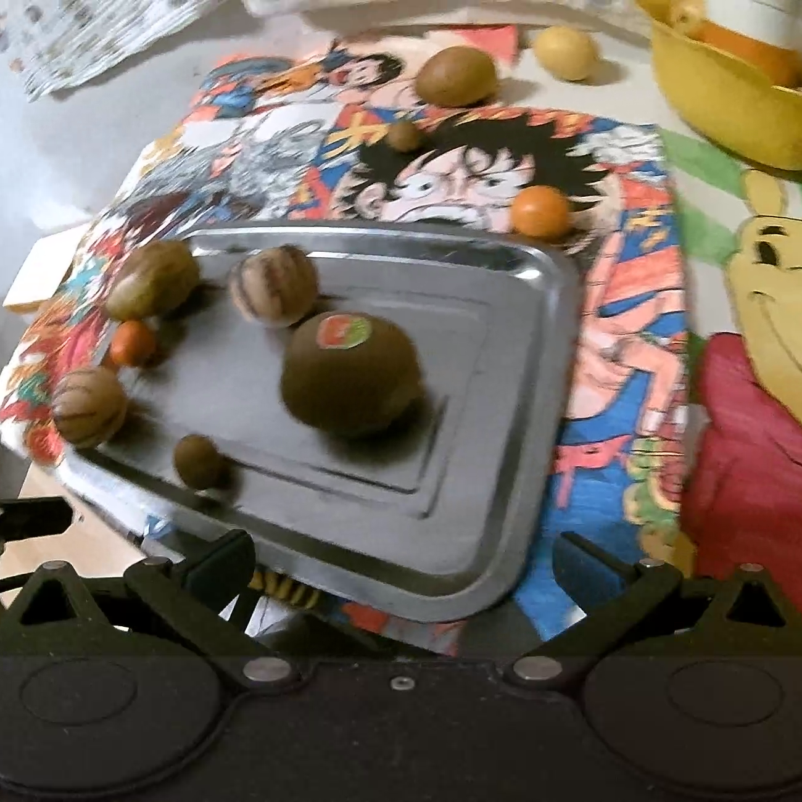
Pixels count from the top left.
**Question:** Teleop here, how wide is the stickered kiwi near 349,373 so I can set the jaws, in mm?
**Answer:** 65 mm

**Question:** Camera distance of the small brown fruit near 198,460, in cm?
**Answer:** 21.6 cm

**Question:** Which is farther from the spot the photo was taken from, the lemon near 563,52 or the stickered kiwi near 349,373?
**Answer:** the lemon

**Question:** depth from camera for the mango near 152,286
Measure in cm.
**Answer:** 26.0 cm

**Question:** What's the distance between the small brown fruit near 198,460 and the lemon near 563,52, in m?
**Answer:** 0.419 m

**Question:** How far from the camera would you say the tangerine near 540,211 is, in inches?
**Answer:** 9.0 in

